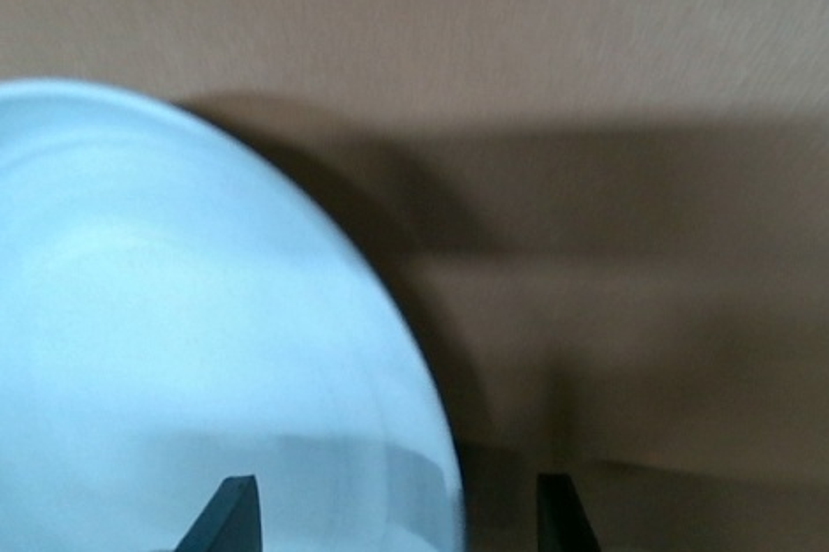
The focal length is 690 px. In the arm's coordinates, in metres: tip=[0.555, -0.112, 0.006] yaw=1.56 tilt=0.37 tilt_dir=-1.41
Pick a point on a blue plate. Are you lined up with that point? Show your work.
Blue plate: pixel (138, 357)
Going straight down, the gripper lands at: (408, 488)
Error right in the image ≈ -0.084 m
Error up in the image ≈ 0.025 m
Image right, in the arm's axes = (cos(yaw), sin(yaw)) = (cos(1.56), sin(1.56)) = (0.011, 1.000)
Image up, in the arm's axes = (-sin(yaw), cos(yaw)) = (-1.000, 0.011)
Move = error right · image right + error up · image up = -0.084 · (0.011, 1.000) + 0.025 · (-1.000, 0.011) = (-0.026, -0.084) m
Target = tip + move = (0.555, -0.112) + (-0.026, -0.084) = (0.529, -0.196) m
Distance to move = √((-0.026)² + (-0.084)²) = 0.088 m
Lined up (within 0.02 m)? 0.088 ≥ 0.02, so no
